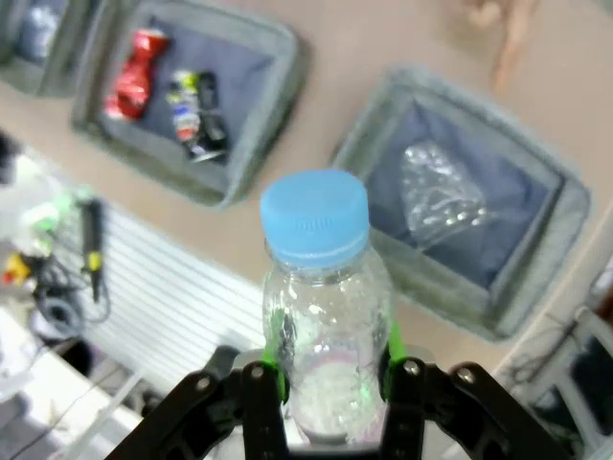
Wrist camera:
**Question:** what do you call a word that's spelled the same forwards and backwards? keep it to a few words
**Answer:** a palindrome

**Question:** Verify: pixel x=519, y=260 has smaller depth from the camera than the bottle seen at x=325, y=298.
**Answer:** no

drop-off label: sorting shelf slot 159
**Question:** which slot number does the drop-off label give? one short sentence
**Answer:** the label gives slot 159.

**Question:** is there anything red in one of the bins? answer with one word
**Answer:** yes

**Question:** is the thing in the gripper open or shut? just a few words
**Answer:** shut, cap is on

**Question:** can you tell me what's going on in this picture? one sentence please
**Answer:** a black gripper is holding a clear plastic bottle with a blue cap above some grey bins, a couple of which have crushed cans and clear plastic in them.

